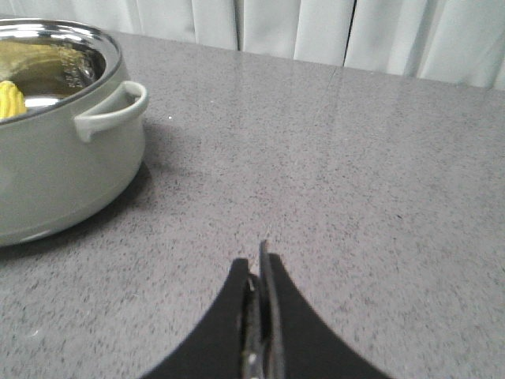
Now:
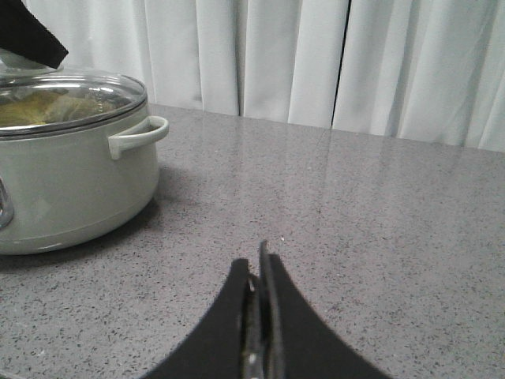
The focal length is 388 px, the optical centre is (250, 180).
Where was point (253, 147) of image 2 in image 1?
[254, 94]
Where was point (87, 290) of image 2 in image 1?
[71, 289]
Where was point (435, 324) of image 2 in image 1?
[451, 329]
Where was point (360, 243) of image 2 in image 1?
[371, 223]
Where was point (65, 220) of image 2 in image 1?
[38, 212]
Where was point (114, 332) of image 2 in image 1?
[100, 343]
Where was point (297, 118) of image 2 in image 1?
[304, 54]
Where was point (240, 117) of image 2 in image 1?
[239, 52]
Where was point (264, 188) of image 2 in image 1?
[266, 150]
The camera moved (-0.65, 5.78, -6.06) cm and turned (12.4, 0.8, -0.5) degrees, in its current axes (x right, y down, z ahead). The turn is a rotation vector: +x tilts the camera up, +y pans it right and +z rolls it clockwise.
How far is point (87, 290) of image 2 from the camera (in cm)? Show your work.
In image 1: (71, 289)
Lens distortion: small
Without the rotation = (71, 289) rotated by (-12.4, -0.8, 0.5) degrees = (46, 386)
Parallax in y = 386 - 290 = 96 px
Pixels from centre = 386 - 180 = 206 px
Depth = (focal length · move down - pixels from centre · move ahead) / parallax = (388 · 5.78 - 206 · (-6.06)) / 96 = (2242.64 - (-1248.36)) / 96 = 3491 / 96 = 36.4 cm
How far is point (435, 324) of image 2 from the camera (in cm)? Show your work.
In image 1: (451, 329)
Lens distortion: small
Without the rotation = (451, 329) rotated by (-12.4, -0.8, 0.5) degrees = (466, 436)
Parallax in y = 436 - 324 = 112 px
Pixels from centre = 436 - 180 = 256 px
Depth = (focal length · move down - pixels from centre · move ahead) / parallax = (388 · 5.78 - 256 · (-6.06)) / 112 = (2242.64 - (-1551.36)) / 112 = 3794 / 112 = 33.9 cm
